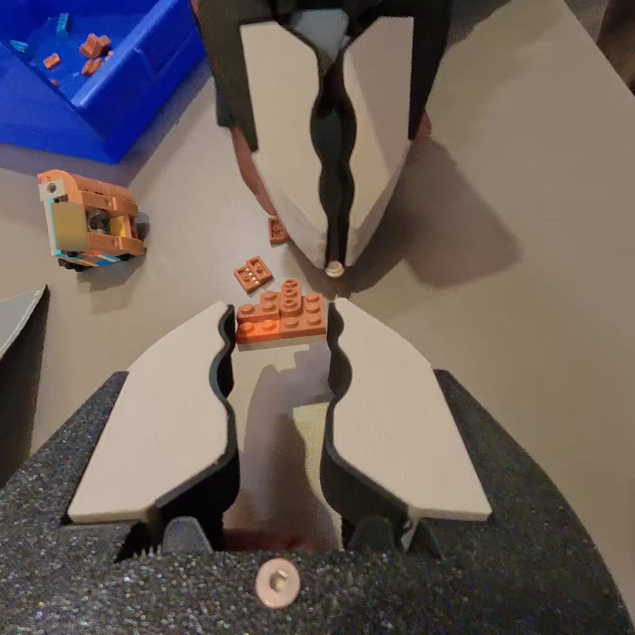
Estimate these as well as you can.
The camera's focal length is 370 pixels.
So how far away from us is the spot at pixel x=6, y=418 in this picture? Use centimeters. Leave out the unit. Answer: 18
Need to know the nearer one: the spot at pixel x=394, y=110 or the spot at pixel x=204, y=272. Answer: spot at pixel x=394, y=110
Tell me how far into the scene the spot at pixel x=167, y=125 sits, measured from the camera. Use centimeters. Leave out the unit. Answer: 28
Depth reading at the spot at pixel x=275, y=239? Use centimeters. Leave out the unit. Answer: 21
